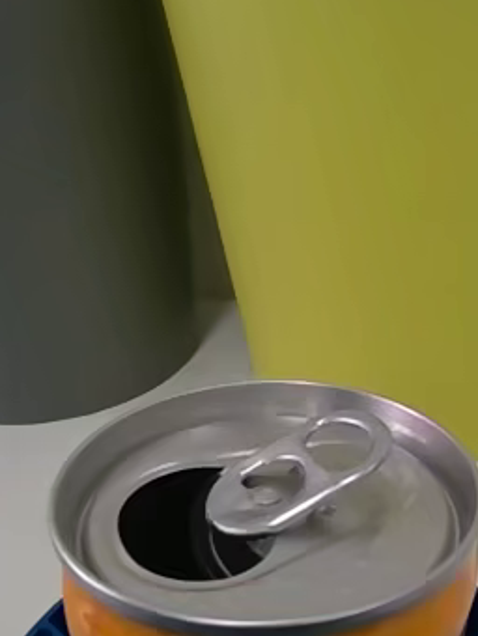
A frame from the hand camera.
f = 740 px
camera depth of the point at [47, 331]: 36.3 centimeters.
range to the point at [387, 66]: 23.0 centimeters.
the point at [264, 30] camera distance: 24.0 centimeters.
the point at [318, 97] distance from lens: 24.3 centimeters.
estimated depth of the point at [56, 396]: 38.0 centimeters.
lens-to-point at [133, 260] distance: 37.0 centimeters.
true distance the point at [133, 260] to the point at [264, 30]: 15.7 centimeters.
